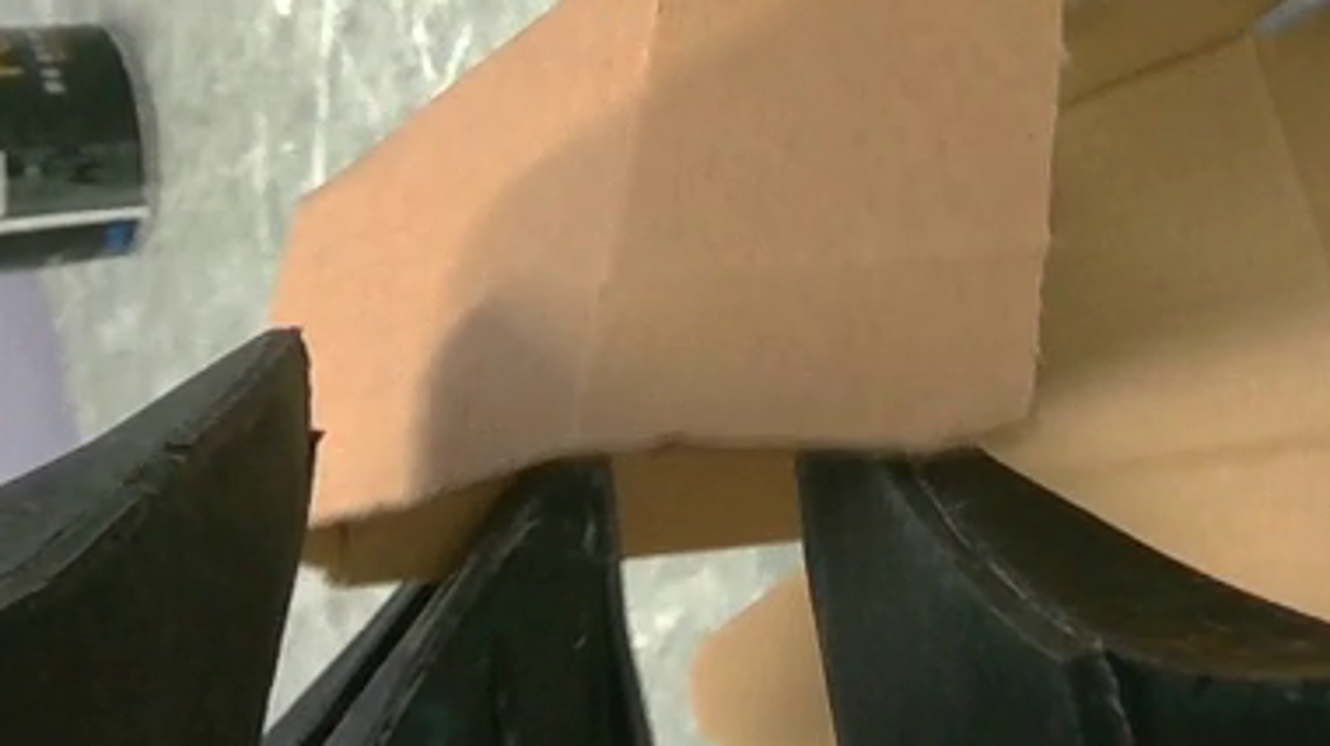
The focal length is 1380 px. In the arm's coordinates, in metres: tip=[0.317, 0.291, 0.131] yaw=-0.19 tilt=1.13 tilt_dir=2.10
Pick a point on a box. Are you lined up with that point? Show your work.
Box: pixel (925, 148)
Spot straight below the gripper: (547, 373)
Error right in the image ≈ 0.042 m
Error up in the image ≈ 0.027 m
Image right, in the arm's axes = (cos(yaw), sin(yaw)) = (cos(-0.19), sin(-0.19)) = (0.982, -0.189)
Image up, in the arm's axes = (-sin(yaw), cos(yaw)) = (0.189, 0.982)
Move = error right · image right + error up · image up = 0.042 · (0.982, -0.189) + 0.027 · (0.189, 0.982) = (0.046, 0.019) m
New position = tip + move = (0.317, 0.291) + (0.046, 0.019) = (0.363, 0.310) m
Length of the move = √(0.046² + 0.019²) = 0.050 m
Lined up (within 0.02 m)? 0.050 ≥ 0.02, so no
